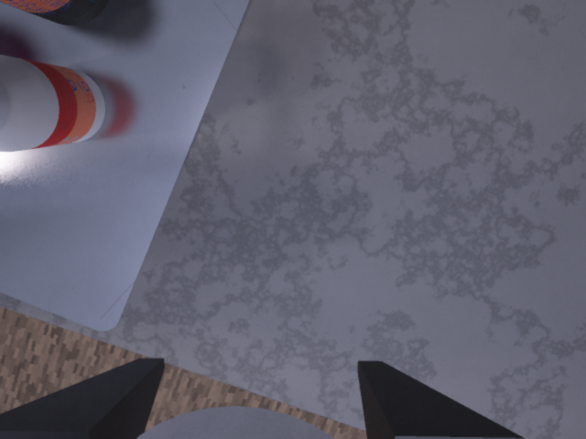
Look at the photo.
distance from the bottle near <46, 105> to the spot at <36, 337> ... 102.7 centimeters.
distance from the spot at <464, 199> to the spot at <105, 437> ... 27.1 centimeters.
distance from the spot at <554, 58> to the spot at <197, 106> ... 22.7 centimeters.
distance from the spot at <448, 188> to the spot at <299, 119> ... 10.9 centimeters.
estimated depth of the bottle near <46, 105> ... 22.3 centimeters.
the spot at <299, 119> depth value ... 30.1 centimeters.
